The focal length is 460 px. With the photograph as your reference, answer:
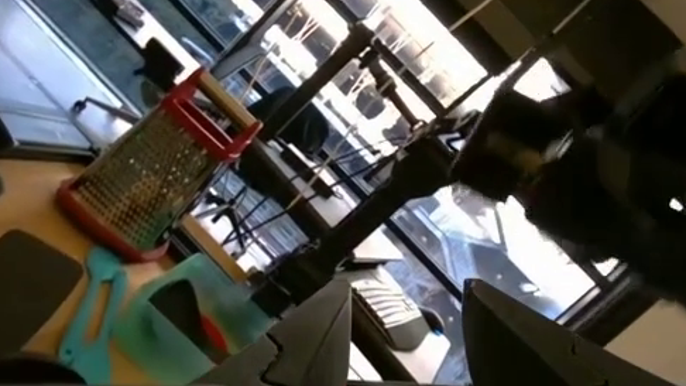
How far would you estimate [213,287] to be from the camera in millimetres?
665

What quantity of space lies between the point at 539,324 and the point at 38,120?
9.734 ft

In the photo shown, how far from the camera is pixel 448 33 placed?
3.454 meters

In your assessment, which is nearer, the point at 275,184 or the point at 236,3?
the point at 275,184

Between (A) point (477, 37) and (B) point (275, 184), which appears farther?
(A) point (477, 37)

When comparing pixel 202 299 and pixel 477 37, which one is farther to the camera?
pixel 477 37

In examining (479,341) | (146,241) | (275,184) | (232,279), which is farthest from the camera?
(275,184)

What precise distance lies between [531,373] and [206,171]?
59.5cm

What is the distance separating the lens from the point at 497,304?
3.42 inches

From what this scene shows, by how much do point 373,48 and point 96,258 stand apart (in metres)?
0.848

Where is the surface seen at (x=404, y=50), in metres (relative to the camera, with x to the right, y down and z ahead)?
(0.470, -1.080, 3.517)

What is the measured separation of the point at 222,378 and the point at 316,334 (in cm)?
1.8

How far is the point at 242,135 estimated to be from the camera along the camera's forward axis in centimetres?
63.2

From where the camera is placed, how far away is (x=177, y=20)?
3.703 meters

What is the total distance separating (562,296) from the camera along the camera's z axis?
11.147ft

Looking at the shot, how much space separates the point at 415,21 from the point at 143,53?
86.17 inches

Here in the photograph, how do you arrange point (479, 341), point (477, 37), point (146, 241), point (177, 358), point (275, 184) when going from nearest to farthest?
point (479, 341) < point (177, 358) < point (146, 241) < point (275, 184) < point (477, 37)

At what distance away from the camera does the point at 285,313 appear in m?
0.717

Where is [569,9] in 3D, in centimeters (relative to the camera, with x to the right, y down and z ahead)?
(161.9, -130.9, 324.8)

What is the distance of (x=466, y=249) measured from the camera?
3526 mm

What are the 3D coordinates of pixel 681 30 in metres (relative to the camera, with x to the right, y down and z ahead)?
(2.288, -1.099, 3.028)

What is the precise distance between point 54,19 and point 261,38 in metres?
1.643

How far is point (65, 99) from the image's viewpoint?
2.960m
